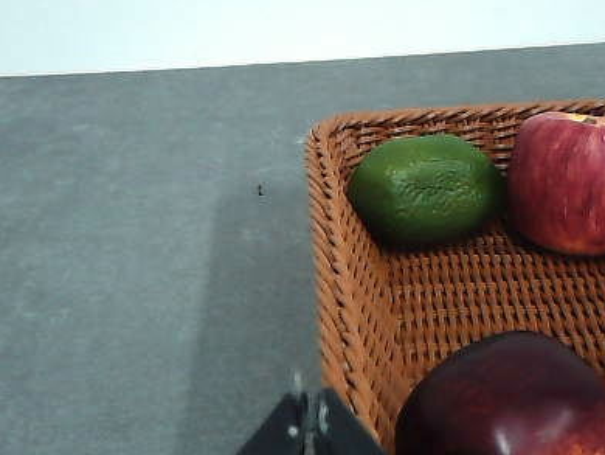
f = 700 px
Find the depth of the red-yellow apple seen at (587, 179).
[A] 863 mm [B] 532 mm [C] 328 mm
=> C
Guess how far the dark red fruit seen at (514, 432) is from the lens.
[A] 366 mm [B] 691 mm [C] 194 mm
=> C
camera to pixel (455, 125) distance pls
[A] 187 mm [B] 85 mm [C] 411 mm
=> C
